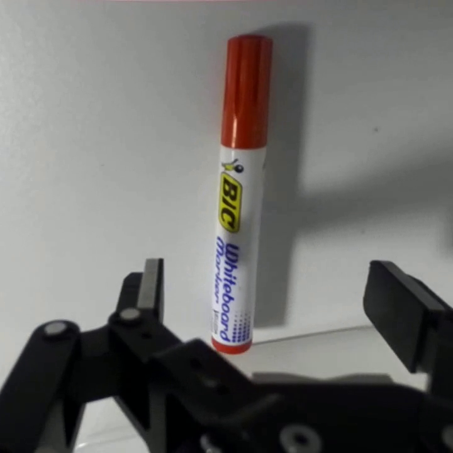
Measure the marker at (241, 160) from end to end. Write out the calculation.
Physical size ≈ 13.5 cm
Opposite edges: (228, 353), (250, 35)
Apparent size = √((250 - 228)² + (353 - 35)²) = 319 px
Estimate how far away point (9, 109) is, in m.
0.19
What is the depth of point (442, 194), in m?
0.18
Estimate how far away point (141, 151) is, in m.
0.19
